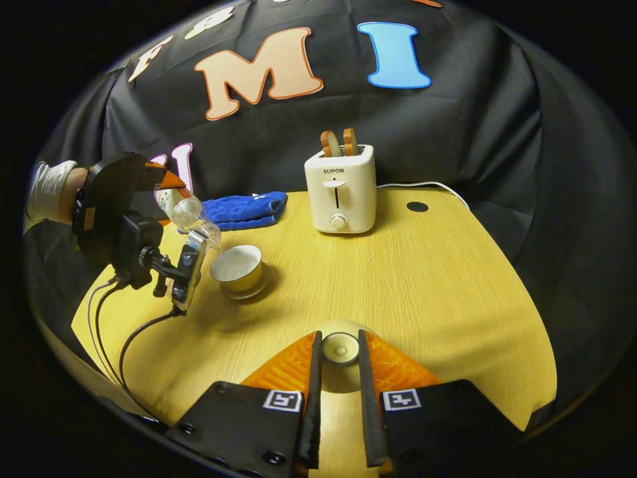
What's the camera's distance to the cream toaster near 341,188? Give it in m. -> The cream toaster near 341,188 sits about 0.36 m away.
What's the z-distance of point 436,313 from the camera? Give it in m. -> Approximately 0.23 m.
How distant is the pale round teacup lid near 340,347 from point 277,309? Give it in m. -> 0.19 m or so.
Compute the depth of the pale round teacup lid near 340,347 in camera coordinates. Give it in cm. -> Its depth is about 12 cm.
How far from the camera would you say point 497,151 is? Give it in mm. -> Depth: 381 mm.
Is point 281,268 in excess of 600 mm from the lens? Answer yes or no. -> No
